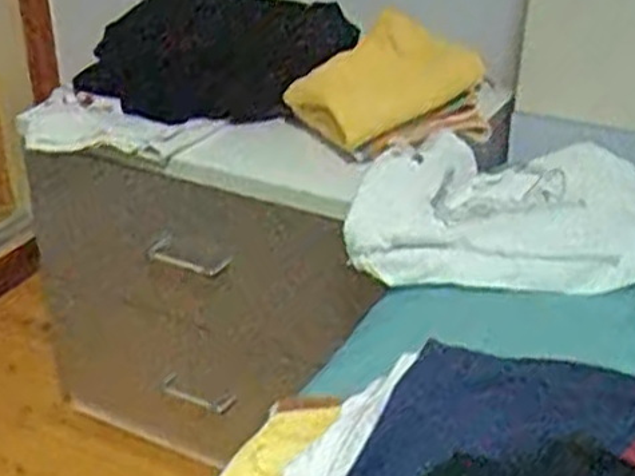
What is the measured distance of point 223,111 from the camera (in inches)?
51.17

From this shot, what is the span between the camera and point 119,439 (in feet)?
4.74

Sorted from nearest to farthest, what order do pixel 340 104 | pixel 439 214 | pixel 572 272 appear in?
pixel 572 272 < pixel 439 214 < pixel 340 104

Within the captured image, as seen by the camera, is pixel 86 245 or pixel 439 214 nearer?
pixel 439 214

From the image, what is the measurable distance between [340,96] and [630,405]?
647 mm

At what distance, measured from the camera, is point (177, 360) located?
4.316 feet

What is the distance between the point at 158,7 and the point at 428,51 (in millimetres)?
456

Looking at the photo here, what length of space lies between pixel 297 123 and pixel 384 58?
5.22 inches

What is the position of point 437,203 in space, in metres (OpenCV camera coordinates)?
(0.130, -0.037, 1.068)

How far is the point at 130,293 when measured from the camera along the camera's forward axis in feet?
4.50

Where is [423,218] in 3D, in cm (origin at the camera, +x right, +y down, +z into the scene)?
(11.0, -2.0, 103.1)

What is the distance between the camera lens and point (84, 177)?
55.54 inches

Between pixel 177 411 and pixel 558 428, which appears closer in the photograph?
pixel 558 428

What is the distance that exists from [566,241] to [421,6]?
1.355ft

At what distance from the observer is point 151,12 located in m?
1.45

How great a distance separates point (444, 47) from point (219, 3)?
1.234 ft

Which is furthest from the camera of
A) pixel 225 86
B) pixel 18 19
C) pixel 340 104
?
pixel 18 19

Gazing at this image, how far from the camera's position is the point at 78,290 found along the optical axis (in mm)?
1428

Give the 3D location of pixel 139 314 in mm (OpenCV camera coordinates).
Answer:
(-244, 105, 1360)

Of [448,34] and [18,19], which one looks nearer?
[448,34]

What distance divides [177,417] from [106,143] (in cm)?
39.5

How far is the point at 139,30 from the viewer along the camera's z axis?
1.43 metres

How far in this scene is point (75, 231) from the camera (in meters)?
1.44
